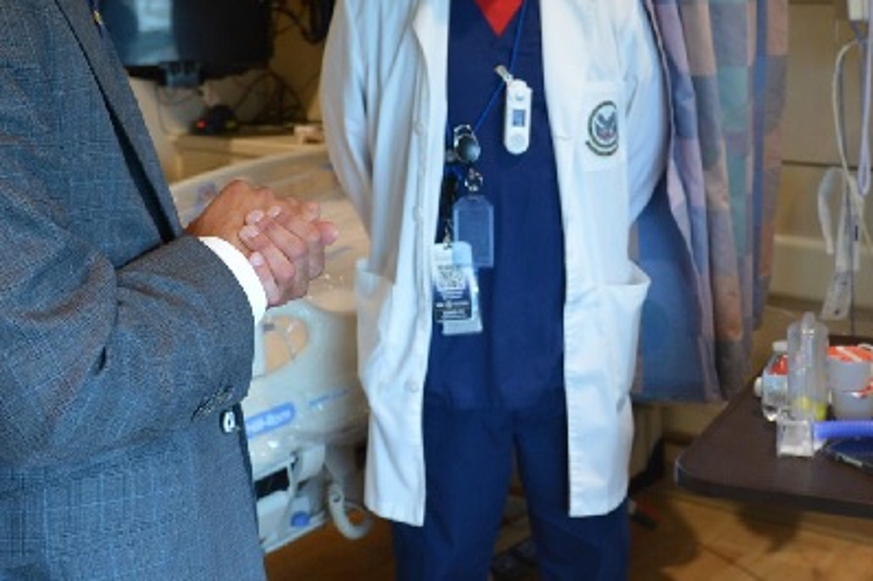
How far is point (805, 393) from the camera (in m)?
2.230
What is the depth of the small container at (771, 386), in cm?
225.6
